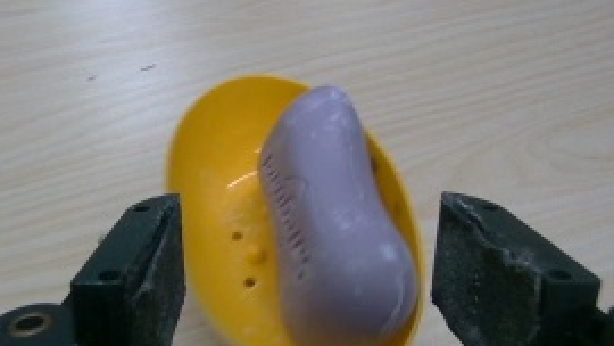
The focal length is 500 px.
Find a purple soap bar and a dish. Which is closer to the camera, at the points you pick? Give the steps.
Purple soap bar: at (335, 228), depth ≈ 13.2 cm
Dish: at (228, 228), depth ≈ 18.6 cm
Depths: 13.2 < 18.6
Answer: purple soap bar
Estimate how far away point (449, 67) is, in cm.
29.7
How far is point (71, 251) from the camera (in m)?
0.209
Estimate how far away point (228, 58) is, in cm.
29.8
